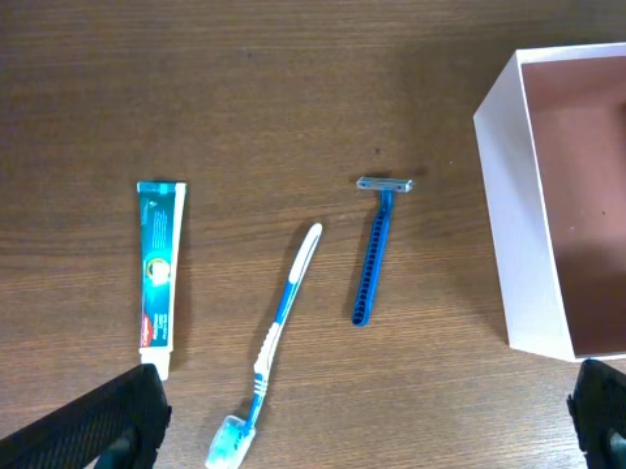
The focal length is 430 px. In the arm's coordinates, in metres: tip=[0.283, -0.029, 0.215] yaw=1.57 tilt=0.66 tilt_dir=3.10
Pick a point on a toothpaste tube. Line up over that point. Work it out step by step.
Toothpaste tube: at (161, 194)
Spot straight below the gripper: (360, 340)
Gap right in the picture ≈ -0.152 m
Gap up in the picture ≈ 0.106 m
Picture right, in the arm's axes = (cos(yaw), sin(yaw)) = (cos(1.57), sin(1.57)) = (0.001, 1.000)
Picture up, in the arm's axes = (-sin(yaw), cos(yaw)) = (-1.000, 0.001)
Move = gap right × picture right + gap up × picture up = -0.152 × (0.001, 1.000) + 0.106 × (-1.000, 0.001) = (-0.106, -0.152) m
Target = tip + move = (0.283, -0.029) + (-0.106, -0.152) = (0.177, -0.181) m
Distance to move = √((-0.106)² + (-0.152)²) = 0.185 m
Lined up already (within 0.02 m)? 0.185 ≥ 0.02, so no
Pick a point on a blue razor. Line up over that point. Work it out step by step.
Blue razor: at (390, 186)
Spot straight below the gripper: (360, 340)
Gap right in the picture ≈ 0.021 m
Gap up in the picture ≈ 0.115 m
Picture right, in the arm's axes = (cos(yaw), sin(yaw)) = (cos(1.57), sin(1.57)) = (0.001, 1.000)
Picture up, in the arm's axes = (-sin(yaw), cos(yaw)) = (-1.000, 0.001)
Move = gap right × picture right + gap up × picture up = 0.021 × (0.001, 1.000) + 0.115 × (-1.000, 0.001) = (-0.115, 0.021) m
Target = tip + move = (0.283, -0.029) + (-0.115, 0.021) = (0.168, -0.008) m
Distance to move = √((-0.115)² + 0.021²) = 0.117 m
Lined up already (within 0.02 m)? 0.117 ≥ 0.02, so no
